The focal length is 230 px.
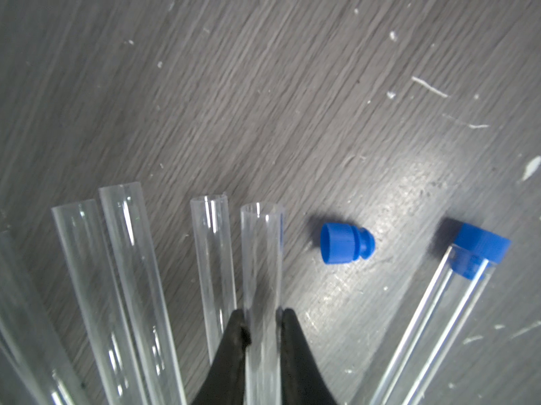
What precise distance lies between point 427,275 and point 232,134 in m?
0.11

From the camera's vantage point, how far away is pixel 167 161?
97mm

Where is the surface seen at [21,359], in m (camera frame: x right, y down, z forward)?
(-0.129, 0.076, 0.110)

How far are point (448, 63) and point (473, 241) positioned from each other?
6.9 cm

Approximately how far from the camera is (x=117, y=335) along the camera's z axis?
0.11 meters

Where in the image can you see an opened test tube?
(262, 252)

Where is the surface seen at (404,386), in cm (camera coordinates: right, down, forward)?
(6.7, 8.7, 12.1)

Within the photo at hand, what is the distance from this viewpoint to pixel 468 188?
10.6 centimetres

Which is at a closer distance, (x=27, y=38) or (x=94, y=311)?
(x=27, y=38)

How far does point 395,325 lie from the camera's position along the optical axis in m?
0.12

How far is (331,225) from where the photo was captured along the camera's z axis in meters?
0.10

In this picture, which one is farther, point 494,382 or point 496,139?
point 494,382

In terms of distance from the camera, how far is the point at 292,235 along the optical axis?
0.11m

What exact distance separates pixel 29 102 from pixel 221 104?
0.274 ft

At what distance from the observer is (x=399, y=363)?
119 mm

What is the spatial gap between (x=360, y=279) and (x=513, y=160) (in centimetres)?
8.1

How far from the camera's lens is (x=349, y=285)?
0.11m
